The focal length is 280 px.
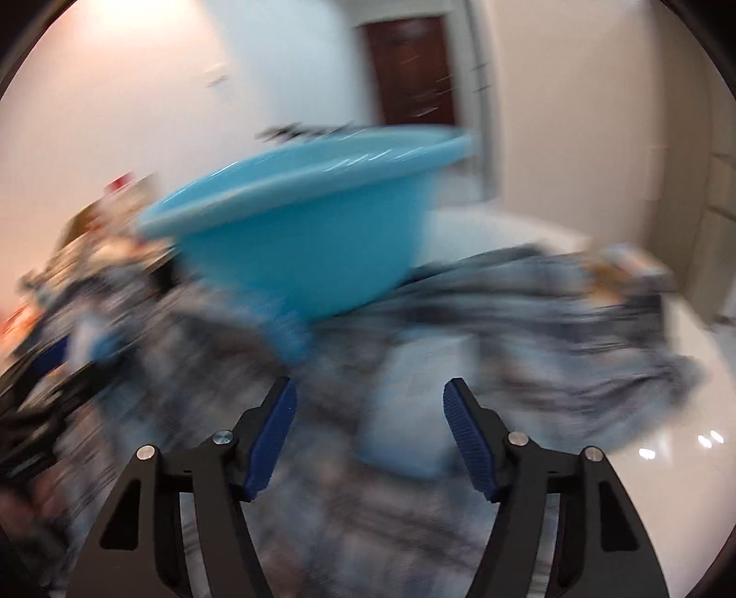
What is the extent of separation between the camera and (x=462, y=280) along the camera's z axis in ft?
0.675

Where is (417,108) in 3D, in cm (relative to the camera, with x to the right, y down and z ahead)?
(67.8, -266.2, 303.9)

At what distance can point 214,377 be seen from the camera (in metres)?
0.189

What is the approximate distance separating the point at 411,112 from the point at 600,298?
12.927 ft

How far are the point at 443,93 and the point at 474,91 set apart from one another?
0.916 metres

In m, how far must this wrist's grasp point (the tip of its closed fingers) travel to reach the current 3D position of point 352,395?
0.037

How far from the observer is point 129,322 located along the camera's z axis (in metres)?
0.237

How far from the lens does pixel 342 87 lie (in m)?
2.158

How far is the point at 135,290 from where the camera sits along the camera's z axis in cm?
30.8

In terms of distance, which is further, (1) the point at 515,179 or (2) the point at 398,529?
(1) the point at 515,179

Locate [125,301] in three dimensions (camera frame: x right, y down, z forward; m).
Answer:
(-0.318, -0.009, 0.272)

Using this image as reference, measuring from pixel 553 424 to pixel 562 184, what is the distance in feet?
4.738

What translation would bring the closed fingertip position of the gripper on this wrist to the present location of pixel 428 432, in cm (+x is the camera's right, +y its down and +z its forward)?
(2.7, 2.0, -0.9)

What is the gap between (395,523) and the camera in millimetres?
100

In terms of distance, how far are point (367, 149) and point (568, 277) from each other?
27.0cm

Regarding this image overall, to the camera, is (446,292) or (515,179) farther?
(515,179)

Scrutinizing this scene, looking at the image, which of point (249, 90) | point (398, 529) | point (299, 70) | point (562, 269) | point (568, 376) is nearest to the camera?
point (398, 529)

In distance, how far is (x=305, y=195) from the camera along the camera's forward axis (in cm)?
11.2

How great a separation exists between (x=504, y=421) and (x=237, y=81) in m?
1.677

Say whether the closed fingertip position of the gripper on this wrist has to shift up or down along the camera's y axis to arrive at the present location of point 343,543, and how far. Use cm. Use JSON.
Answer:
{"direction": "down", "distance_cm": 7.3}

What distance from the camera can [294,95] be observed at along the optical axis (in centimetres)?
148.0

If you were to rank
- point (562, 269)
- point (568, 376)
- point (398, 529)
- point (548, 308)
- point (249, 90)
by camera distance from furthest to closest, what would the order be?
point (249, 90) → point (562, 269) → point (548, 308) → point (568, 376) → point (398, 529)

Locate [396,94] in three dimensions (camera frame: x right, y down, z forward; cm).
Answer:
(39.5, -283.8, 295.8)

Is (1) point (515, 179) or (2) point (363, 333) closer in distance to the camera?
(2) point (363, 333)

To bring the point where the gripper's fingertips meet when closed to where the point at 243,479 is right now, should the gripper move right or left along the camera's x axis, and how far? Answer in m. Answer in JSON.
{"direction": "left", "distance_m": 0.034}

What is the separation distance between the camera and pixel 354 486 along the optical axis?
0.401 feet
